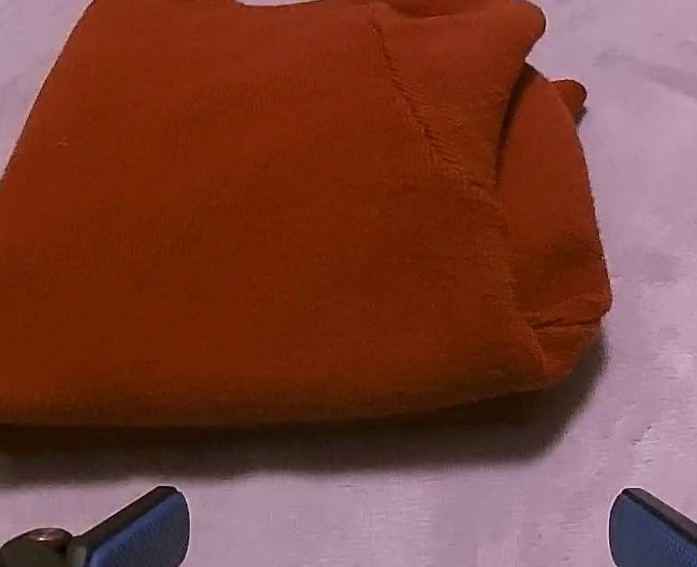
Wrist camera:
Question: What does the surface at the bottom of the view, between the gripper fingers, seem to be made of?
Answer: It seems to be covered in a smooth, pale fabric.

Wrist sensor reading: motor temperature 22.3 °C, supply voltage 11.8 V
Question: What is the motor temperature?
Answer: 22.3 °C

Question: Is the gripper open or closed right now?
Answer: The gripper is open, with its two fingers spread wide apart.

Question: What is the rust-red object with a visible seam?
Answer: It appears to be a folded piece of clothing, like a sweater or sweatshirt.

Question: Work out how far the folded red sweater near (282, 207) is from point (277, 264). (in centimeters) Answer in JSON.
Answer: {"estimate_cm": 2.0}

